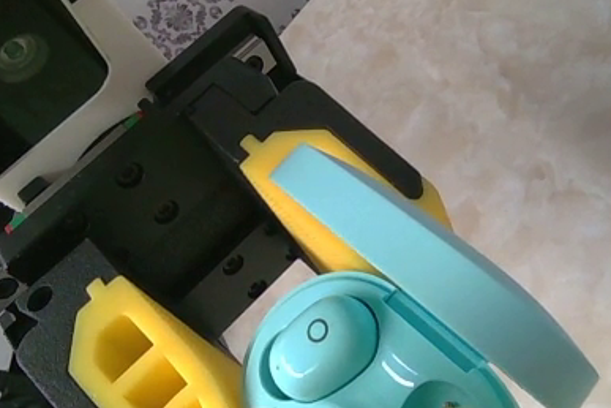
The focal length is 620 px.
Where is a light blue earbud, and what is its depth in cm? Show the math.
Position in the image: (327, 345)
Opposite edges: (278, 388), (369, 310)
Span in pixels = sqrt((369 - 278)^2 + (388 - 310)^2) = 120 px
Actual span ≈ 1.9 cm
Depth = focal length * actual span / span in pixels = 620 * 1.9 / 120 = 9.8 cm
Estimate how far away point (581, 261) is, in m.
0.358
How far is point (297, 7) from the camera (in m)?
0.734
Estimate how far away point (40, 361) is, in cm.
12.1
